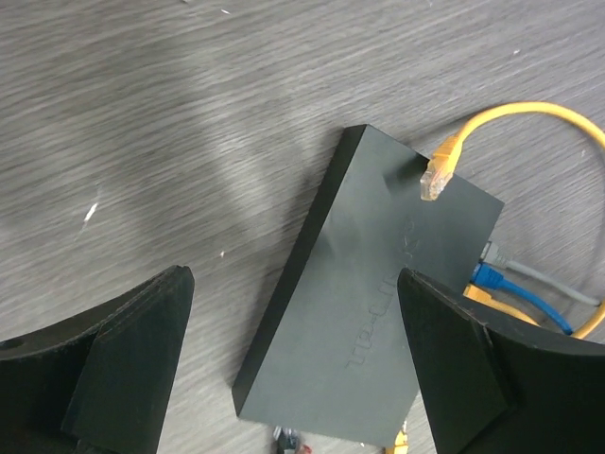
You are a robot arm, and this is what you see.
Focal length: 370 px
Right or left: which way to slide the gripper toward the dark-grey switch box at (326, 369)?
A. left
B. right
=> B
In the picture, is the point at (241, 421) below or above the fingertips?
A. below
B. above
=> A
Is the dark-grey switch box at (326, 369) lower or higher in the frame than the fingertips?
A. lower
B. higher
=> A
